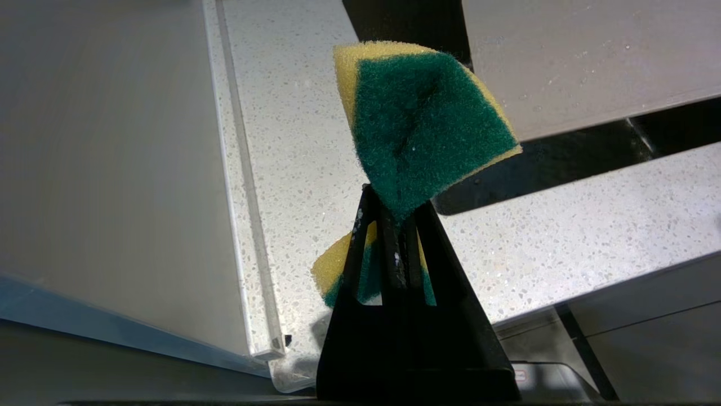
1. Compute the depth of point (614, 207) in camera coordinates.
Approximately 0.334 meters.
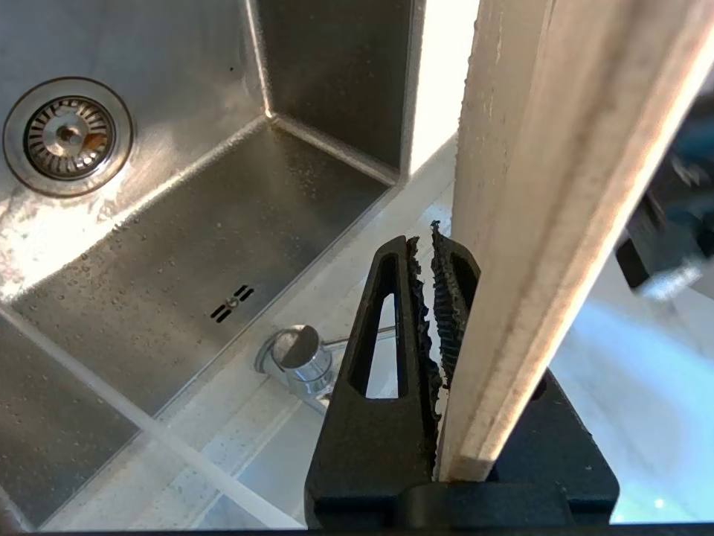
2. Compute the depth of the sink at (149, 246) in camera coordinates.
Approximately 0.530 meters.
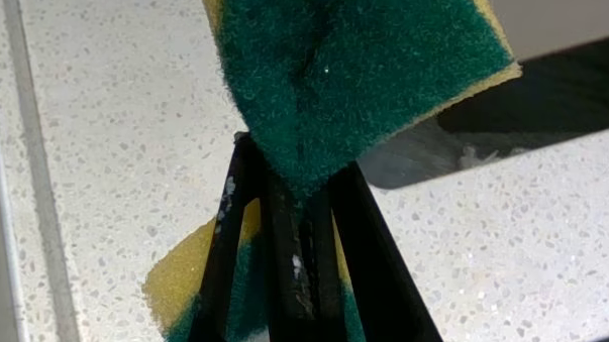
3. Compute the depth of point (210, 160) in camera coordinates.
Approximately 0.353 meters.
